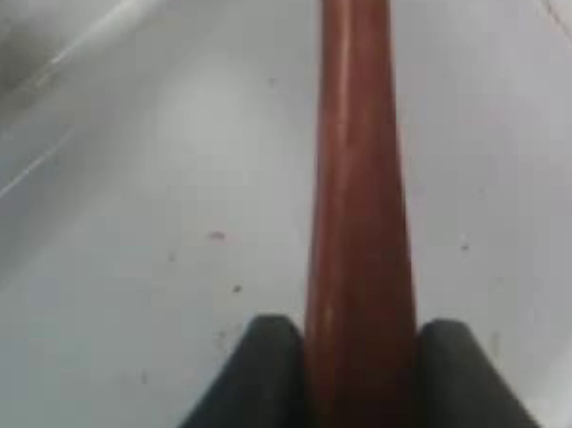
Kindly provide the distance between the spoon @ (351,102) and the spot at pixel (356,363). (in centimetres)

Approx. 3.0 cm

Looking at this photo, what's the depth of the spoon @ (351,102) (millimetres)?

Approx. 106 mm

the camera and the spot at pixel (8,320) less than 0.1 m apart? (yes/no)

No

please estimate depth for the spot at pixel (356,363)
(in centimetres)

Approx. 10.7 cm

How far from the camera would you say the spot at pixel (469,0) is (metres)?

Approx. 0.304 m

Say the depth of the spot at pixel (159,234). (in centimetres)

Approx. 26.5 cm

